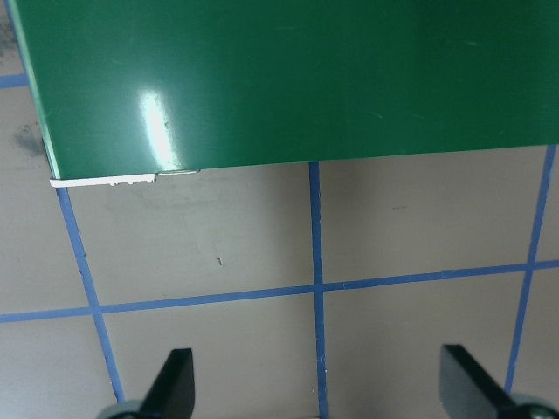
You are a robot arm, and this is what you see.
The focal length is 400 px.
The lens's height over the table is 30.8 cm.
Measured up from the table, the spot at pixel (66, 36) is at 0.0 cm.
